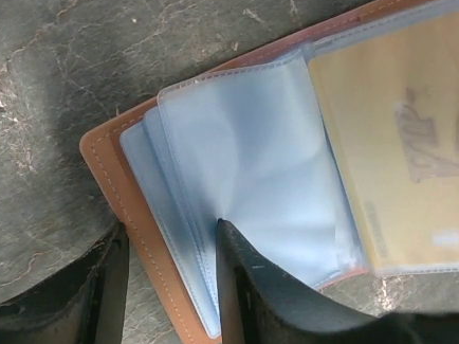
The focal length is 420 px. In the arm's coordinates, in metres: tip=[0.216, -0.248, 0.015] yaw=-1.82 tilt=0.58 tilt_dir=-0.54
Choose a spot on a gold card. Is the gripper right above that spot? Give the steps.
Gold card: pixel (415, 98)
Where the gripper would land: (172, 234)
Error right in the picture ~ 0.081 m
Error up in the picture ~ 0.048 m
Picture right, in the arm's axes = (cos(yaw), sin(yaw)) = (cos(-1.82), sin(-1.82)) = (-0.247, -0.969)
Picture up, in the arm's axes = (-sin(yaw), cos(yaw)) = (0.969, -0.247)
Move = error right * picture right + error up * picture up = 0.081 * (-0.247, -0.969) + 0.048 * (0.969, -0.247) = (0.027, -0.090) m
Target = tip + move = (0.216, -0.248) + (0.027, -0.090) = (0.243, -0.338) m
Length of the move = sqrt(0.027**2 + (-0.090)**2) = 0.094 m
Lined up (within 0.02 m)? 0.094 >= 0.02, so no
